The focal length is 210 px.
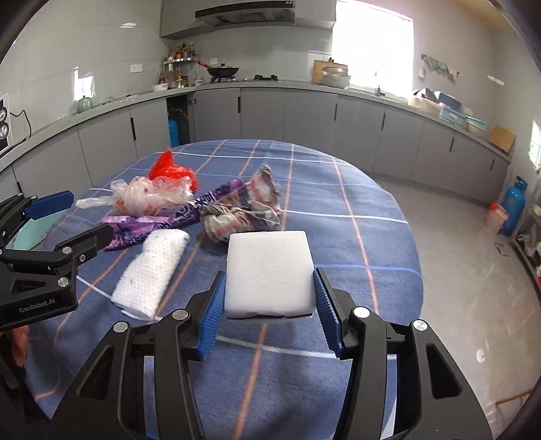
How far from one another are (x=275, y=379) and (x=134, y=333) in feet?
0.31

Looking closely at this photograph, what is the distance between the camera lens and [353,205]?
287 mm

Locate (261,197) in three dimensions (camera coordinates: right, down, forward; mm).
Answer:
(-8, -32, 273)

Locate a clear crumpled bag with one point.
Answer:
(152, 196)

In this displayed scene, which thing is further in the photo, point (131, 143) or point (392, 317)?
point (131, 143)

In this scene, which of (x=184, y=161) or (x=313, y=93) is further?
(x=313, y=93)

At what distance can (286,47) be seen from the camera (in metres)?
1.62

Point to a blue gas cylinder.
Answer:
(514, 203)

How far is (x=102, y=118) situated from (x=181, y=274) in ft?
3.66

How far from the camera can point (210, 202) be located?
0.823 feet

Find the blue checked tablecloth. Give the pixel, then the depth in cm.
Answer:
[345, 217], 26.4 cm

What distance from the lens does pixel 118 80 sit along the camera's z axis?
114.4cm

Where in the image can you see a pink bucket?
(495,217)

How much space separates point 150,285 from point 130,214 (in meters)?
0.12

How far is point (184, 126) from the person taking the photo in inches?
69.85

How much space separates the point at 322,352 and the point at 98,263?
249 mm

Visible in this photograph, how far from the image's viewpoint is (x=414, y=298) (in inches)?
6.17

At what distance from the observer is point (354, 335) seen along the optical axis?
65 millimetres

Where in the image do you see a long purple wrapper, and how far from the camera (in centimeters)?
(189,212), 24.2 centimeters

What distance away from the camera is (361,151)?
1668 mm

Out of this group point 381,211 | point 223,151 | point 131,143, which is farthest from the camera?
point 131,143

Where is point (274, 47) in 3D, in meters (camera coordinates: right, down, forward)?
(0.078, -1.845, 1.642)

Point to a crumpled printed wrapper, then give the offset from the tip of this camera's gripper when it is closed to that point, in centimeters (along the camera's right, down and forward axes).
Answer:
(243, 213), offset (-2.6, -4.5, 8.5)
